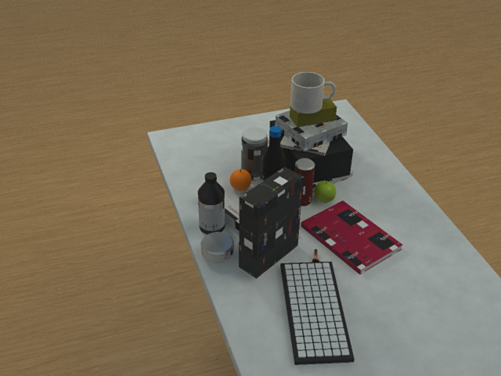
Query: What distance is the jar at (254, 151) from the camera at? Tell me briefly.
Result: Looks like 188 cm.
Query: The bottle at (211, 205): less than 100 cm from camera? True or false?
Result: false
Query: Would the point at (236, 100) be more than 200 cm from the camera in this shot? True or false?
Result: true
Query: What's the distance from my viewpoint to the point at (296, 168)? Tell me briefly.
Result: Around 180 cm.
Query: Say the depth of the point at (254, 239). Answer in a sentence.
Result: The camera is 157 cm from the point at (254, 239).
